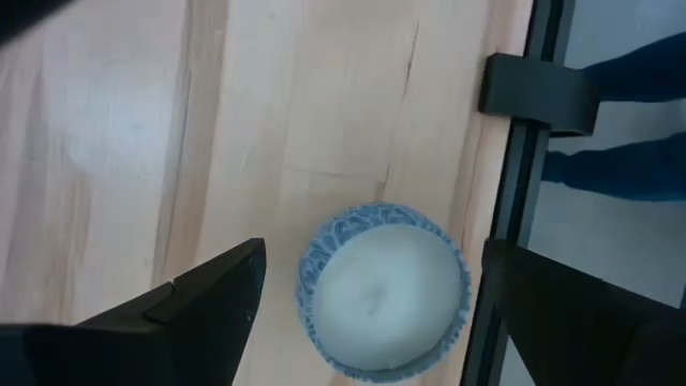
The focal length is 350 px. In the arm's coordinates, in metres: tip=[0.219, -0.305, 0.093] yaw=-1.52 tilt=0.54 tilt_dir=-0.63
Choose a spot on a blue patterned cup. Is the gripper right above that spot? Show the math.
Blue patterned cup: at (384, 290)
Where the gripper would land: (353, 252)
Offset right in the picture ≈ 0.014 m
Offset up in the picture ≈ -0.016 m
Picture right, in the arm's axes = (cos(yaw), sin(yaw)) = (cos(-1.52), sin(-1.52)) = (0.051, -0.999)
Picture up, in the arm's axes = (-sin(yaw), cos(yaw)) = (0.999, 0.051)
Move = offset right × picture right + offset up × picture up = 0.014 × (0.051, -0.999) + (-0.016) × (0.999, 0.051) = (-0.015, -0.015) m
Goal = tip + move = (0.219, -0.305) + (-0.015, -0.015) = (0.204, -0.320) m
Length of the move = √((-0.015)² + (-0.015)²) = 0.021 m
Lined up (within 0.02 m)? 0.021 ≥ 0.02, so no
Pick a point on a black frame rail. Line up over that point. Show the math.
Black frame rail: at (515, 214)
Where the gripper would land: (353, 252)
Offset right in the picture ≈ 0.100 m
Offset up in the picture ≈ 0.015 m
Picture right, in the arm's axes = (cos(yaw), sin(yaw)) = (cos(-1.52), sin(-1.52)) = (0.051, -0.999)
Picture up, in the arm's axes = (-sin(yaw), cos(yaw)) = (0.999, 0.051)
Move = offset right × picture right + offset up × picture up = 0.100 × (0.051, -0.999) + 0.015 × (0.999, 0.051) = (0.020, -0.099) m
Goal = tip + move = (0.219, -0.305) + (0.020, -0.099) = (0.239, -0.404) m
Length of the move = √(0.020² + (-0.099)²) = 0.101 m
Lined up to begin with (within 0.02 m)? 0.101 ≥ 0.02, so no
